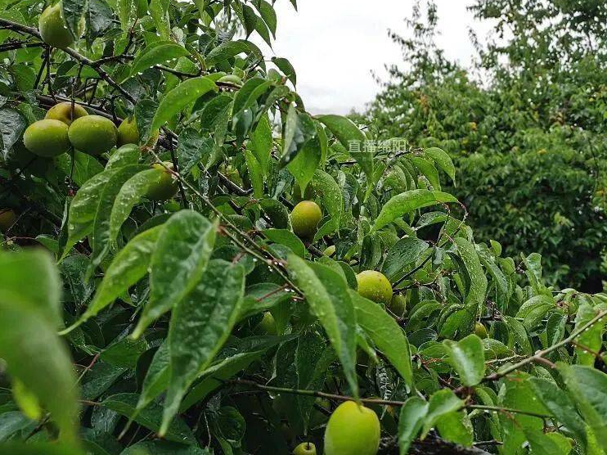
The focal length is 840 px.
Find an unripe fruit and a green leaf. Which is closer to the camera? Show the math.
Unripe fruit: at (92, 134), depth ≈ 64.0 cm
Green leaf: at (201, 329), depth ≈ 41.6 cm
Comparison: 41.6 < 64.0
Closer: green leaf
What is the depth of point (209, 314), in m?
0.424
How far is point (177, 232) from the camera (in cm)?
42.0
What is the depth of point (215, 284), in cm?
43.5
